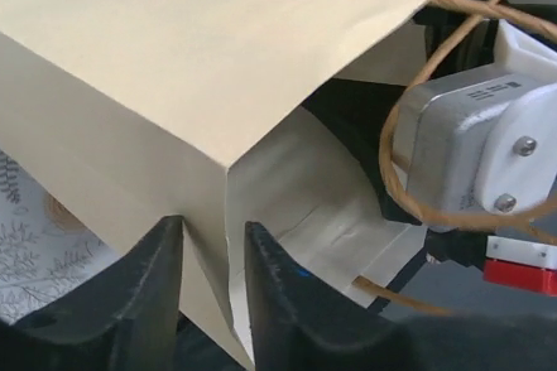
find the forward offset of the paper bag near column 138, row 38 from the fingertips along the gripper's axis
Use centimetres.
4.7 centimetres
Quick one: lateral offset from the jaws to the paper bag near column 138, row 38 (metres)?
0.023 metres left
